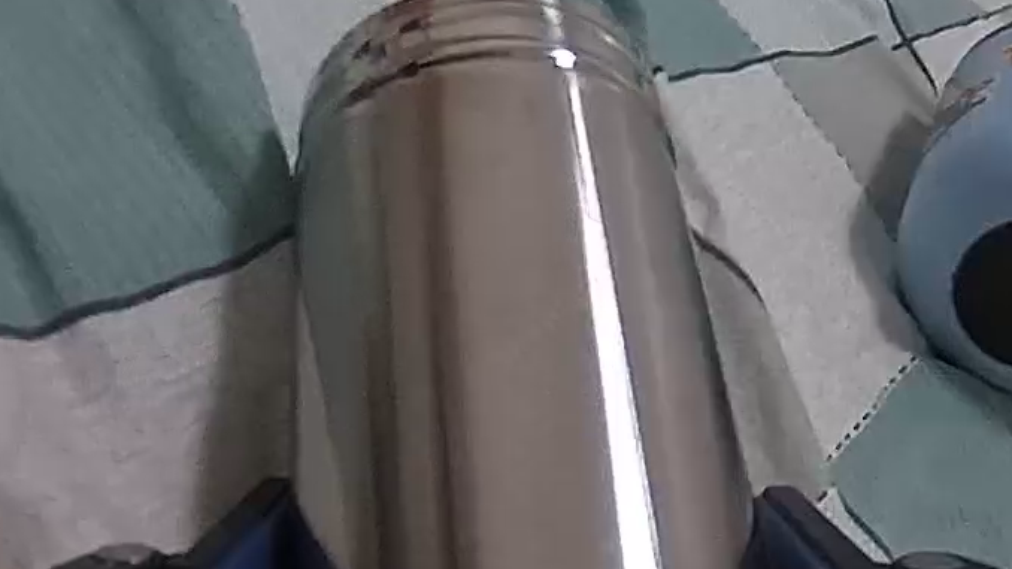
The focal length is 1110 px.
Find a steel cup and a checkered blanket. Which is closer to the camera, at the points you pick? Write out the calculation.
Steel cup: pixel (523, 363), depth ~ 12.0 cm
Checkered blanket: pixel (5, 5), depth ~ 17.6 cm
Compare the depths: 12.0 < 17.6
Answer: steel cup
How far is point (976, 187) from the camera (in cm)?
26.4
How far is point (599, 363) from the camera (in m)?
0.121
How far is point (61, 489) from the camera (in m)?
0.135
